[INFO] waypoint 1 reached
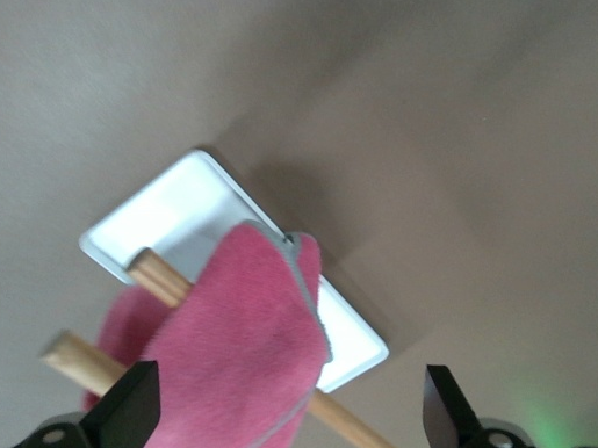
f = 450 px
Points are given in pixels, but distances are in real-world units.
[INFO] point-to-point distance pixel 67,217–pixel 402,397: 33 cm
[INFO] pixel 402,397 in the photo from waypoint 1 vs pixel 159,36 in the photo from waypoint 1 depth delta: 18 cm
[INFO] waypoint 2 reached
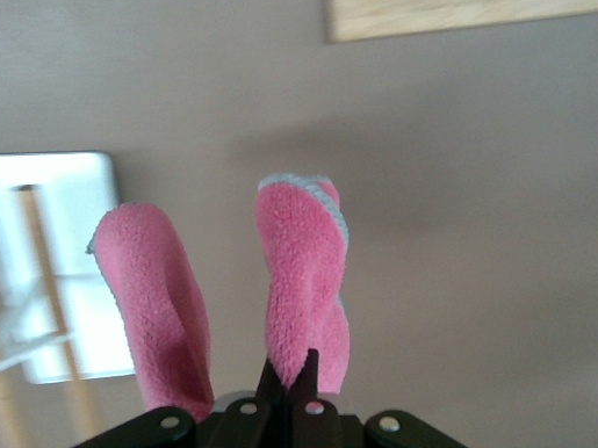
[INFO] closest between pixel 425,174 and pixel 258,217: pixel 258,217
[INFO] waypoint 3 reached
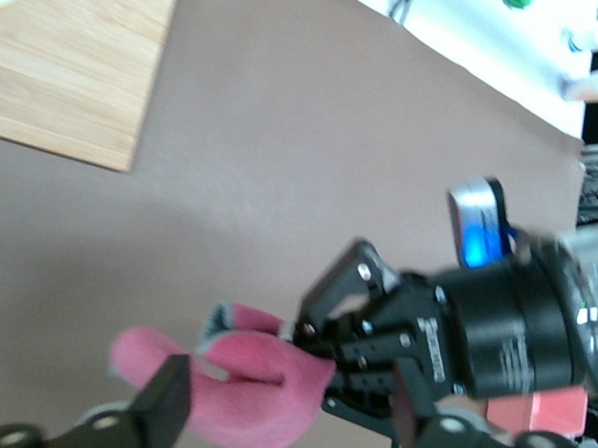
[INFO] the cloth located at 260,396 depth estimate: 20 cm
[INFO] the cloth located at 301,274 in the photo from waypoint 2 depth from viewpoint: 16 cm
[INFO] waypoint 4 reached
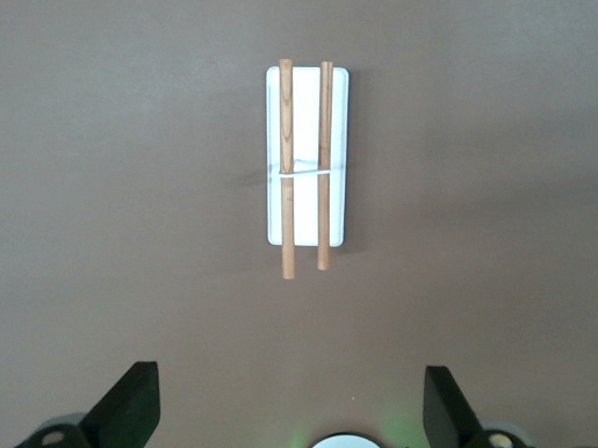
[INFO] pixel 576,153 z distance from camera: 59 cm
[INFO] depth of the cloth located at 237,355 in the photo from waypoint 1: 21 cm
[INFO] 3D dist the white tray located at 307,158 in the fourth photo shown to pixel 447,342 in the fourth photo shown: 35 cm
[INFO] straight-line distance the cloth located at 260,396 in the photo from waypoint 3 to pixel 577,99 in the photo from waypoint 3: 114 cm
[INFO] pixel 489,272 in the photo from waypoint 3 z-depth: 22 cm
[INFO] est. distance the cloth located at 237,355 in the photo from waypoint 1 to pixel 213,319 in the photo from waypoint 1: 2 cm
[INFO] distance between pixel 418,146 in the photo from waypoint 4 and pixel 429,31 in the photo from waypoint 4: 15 cm
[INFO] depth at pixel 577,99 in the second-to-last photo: 104 cm
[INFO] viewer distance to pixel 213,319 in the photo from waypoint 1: 21 cm
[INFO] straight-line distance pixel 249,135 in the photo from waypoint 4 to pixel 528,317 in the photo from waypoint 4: 48 cm
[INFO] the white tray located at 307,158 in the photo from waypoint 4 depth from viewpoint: 60 cm
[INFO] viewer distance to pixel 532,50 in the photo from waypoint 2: 42 cm
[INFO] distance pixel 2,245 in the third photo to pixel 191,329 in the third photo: 22 cm
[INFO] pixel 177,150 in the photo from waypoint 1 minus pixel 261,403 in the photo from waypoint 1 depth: 6 cm
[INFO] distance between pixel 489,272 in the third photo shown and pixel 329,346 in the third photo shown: 9 cm
